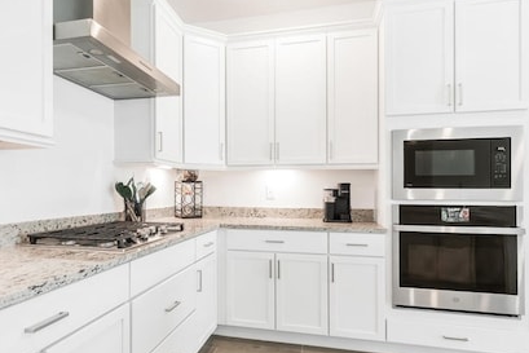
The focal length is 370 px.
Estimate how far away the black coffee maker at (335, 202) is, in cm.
306.8
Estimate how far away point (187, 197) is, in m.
3.406
